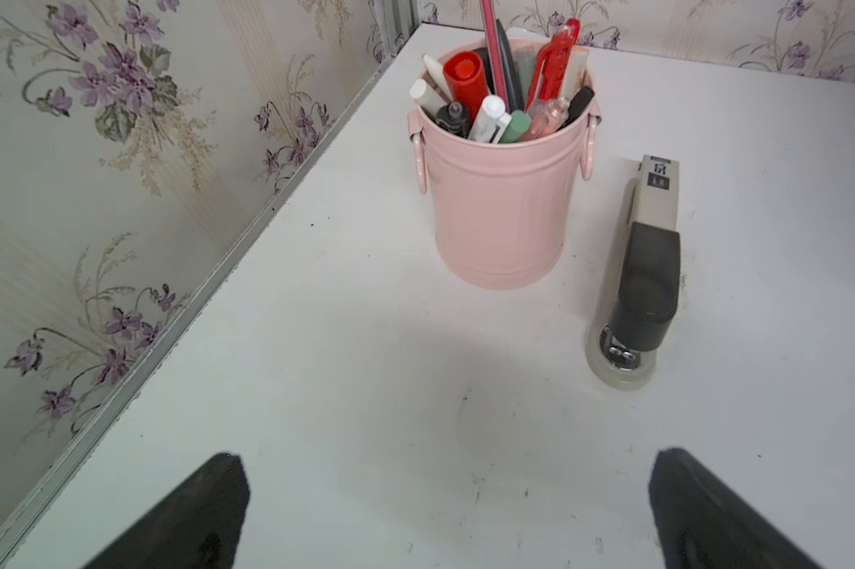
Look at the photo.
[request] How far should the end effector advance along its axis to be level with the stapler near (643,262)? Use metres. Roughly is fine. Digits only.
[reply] 0.13
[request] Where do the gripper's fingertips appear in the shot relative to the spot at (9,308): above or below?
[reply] below
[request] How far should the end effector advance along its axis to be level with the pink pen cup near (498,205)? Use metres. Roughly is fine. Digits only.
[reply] 0.14
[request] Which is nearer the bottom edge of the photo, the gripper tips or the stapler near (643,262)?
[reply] the gripper tips
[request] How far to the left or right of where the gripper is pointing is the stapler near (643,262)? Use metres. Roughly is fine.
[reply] right 0.10
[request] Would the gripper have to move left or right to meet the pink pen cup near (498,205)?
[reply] right
